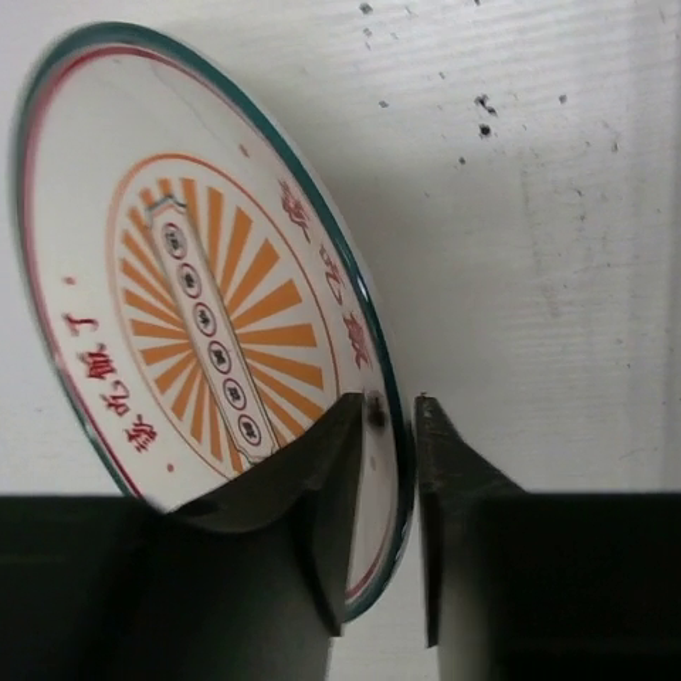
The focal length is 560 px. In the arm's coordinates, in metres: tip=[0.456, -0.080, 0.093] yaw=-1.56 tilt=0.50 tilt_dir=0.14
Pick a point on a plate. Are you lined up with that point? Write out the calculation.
Plate: at (206, 311)
Spot straight below the gripper: (387, 408)
Error right in the picture ≈ -0.068 m
Error up in the picture ≈ 0.012 m
Picture right, in the arm's axes = (cos(yaw), sin(yaw)) = (cos(-1.56), sin(-1.56)) = (0.011, -1.000)
Picture up, in the arm's axes = (-sin(yaw), cos(yaw)) = (1.000, 0.011)
Move = error right × picture right + error up × picture up = -0.068 × (0.011, -1.000) + 0.012 × (1.000, 0.011) = (0.011, 0.068) m
Target = tip + move = (0.456, -0.080) + (0.011, 0.068) = (0.467, -0.012) m
Length of the move = √(0.011² + 0.068²) = 0.069 m
Lined up (within 0.02 m)? 0.069 ≥ 0.02, so no
